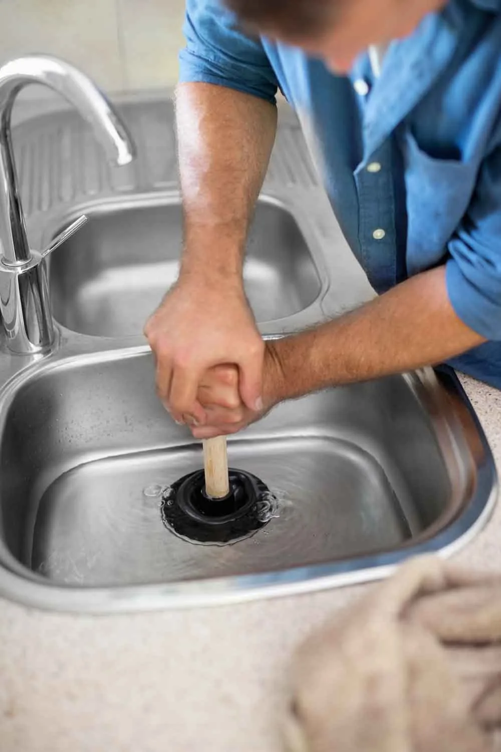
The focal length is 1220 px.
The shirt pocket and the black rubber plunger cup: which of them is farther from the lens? The black rubber plunger cup is further away.
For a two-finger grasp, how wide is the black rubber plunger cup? Probably around 0.4 ft.
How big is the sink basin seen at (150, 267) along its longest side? Maybe 1.1 ft.
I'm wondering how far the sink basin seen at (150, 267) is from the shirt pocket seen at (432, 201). 1.8 ft or so.
